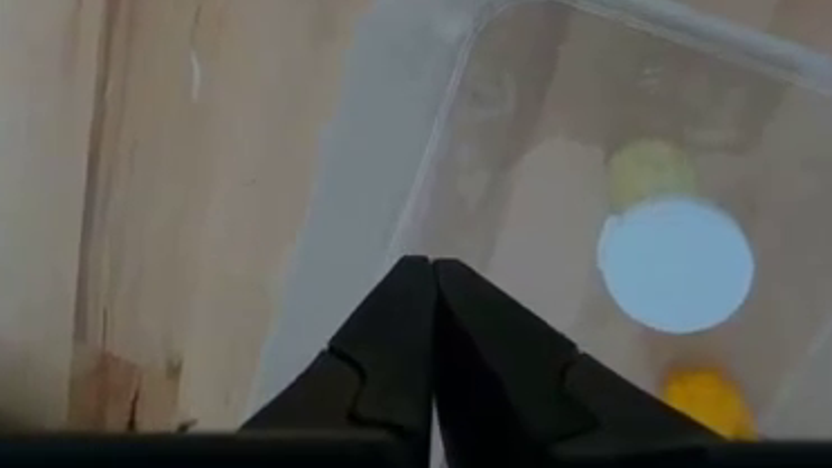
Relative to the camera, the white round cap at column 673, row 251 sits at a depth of 5.5 inches.
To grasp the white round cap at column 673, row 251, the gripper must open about 1.1 inches.
